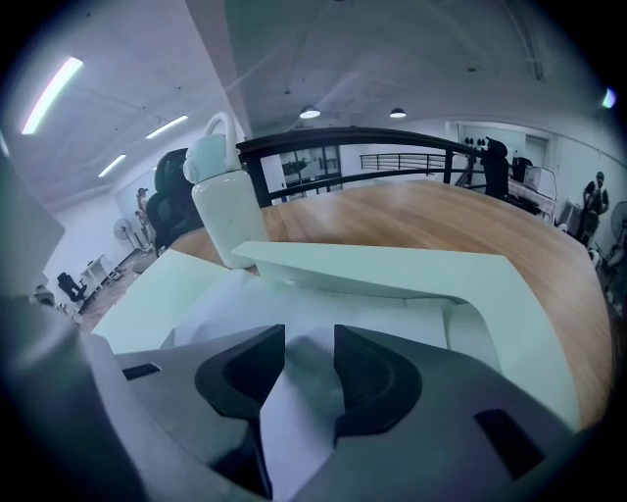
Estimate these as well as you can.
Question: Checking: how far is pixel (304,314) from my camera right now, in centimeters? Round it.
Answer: 13 cm

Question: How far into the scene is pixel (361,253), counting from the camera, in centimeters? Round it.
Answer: 11 cm

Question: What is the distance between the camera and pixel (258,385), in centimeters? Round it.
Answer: 7 cm

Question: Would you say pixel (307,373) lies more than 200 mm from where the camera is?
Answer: no

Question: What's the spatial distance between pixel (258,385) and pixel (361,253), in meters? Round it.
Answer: 0.11 m

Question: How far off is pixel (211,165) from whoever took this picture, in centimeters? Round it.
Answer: 14 cm

